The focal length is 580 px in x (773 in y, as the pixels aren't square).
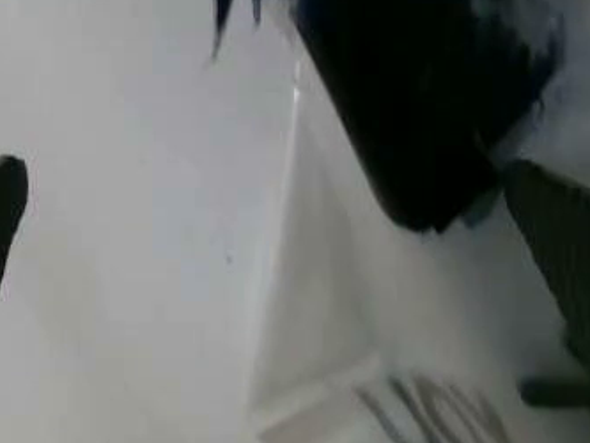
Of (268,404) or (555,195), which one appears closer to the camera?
(555,195)

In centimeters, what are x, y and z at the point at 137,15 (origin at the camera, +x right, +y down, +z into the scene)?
(-5.9, -5.8, 20.6)

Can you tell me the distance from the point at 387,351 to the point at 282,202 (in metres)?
0.05

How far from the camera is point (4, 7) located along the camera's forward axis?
10.03 inches

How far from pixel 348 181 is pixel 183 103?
3.22 inches

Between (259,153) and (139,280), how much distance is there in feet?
0.39

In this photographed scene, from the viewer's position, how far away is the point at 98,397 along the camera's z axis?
0.40 metres

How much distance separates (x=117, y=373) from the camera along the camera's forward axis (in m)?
0.36

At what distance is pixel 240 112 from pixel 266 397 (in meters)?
0.09

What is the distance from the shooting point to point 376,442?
0.674 ft

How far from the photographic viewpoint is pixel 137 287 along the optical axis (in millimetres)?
296

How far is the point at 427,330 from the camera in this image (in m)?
0.16

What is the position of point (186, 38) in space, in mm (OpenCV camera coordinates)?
(-38, -48, 196)

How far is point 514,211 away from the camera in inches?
5.03

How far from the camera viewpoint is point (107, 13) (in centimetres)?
21.5

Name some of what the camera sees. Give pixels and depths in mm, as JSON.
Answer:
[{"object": "bag", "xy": [422, 355], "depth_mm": 169}]

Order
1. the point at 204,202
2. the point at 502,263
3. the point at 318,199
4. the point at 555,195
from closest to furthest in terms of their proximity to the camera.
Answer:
the point at 555,195 → the point at 502,263 → the point at 318,199 → the point at 204,202

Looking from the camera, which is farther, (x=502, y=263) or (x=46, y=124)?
(x=46, y=124)
